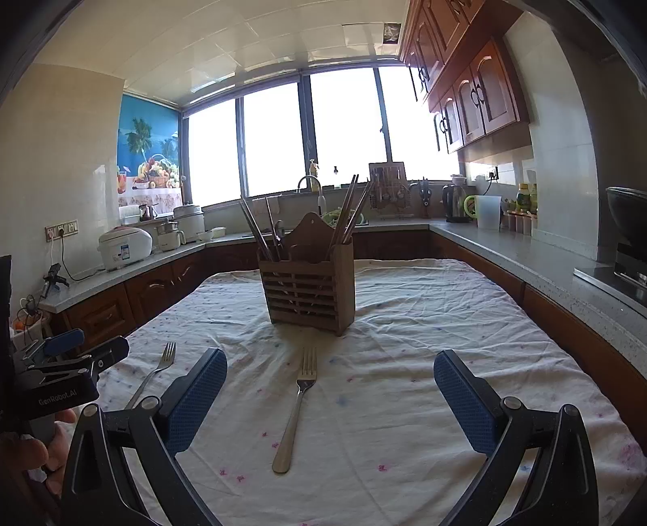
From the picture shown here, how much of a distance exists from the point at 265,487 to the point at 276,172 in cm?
226.2

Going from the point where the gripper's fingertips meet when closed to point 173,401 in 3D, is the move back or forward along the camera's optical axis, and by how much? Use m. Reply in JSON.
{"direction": "back", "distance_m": 0.064}

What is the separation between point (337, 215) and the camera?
167.4cm

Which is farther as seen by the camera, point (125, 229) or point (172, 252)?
point (172, 252)

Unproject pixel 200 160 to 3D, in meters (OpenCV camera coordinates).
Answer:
(-1.310, -1.198, 2.102)

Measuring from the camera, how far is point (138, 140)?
4.640 ft

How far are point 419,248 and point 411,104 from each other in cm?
140.3

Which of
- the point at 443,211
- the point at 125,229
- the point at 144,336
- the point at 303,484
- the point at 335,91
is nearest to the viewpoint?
the point at 303,484

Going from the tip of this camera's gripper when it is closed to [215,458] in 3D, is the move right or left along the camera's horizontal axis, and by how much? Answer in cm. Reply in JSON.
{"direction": "left", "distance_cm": 10.5}

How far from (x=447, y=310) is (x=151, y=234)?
72.33 inches

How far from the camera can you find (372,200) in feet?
5.448

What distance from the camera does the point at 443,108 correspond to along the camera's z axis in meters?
1.289

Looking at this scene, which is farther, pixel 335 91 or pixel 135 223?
pixel 335 91

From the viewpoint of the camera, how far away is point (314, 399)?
24.7 centimetres

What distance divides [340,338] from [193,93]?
2733 millimetres

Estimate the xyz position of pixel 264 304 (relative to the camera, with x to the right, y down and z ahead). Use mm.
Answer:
(-140, 58, 528)

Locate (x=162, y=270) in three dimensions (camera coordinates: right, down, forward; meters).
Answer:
(-0.906, -0.037, 1.143)

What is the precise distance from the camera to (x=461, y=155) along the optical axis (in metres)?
1.727

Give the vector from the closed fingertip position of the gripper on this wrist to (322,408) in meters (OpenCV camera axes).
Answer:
(-0.008, 0.099, 0.105)

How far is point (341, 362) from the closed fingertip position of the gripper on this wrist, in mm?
194

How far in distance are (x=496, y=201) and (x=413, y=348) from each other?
3.051 ft

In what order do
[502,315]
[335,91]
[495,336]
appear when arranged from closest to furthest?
[495,336] → [502,315] → [335,91]

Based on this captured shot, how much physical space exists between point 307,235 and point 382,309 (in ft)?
0.618

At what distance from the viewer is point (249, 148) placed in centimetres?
203.5

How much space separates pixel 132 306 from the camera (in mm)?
917

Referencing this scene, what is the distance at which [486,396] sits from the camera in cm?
6.7

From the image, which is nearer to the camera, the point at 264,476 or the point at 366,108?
the point at 264,476
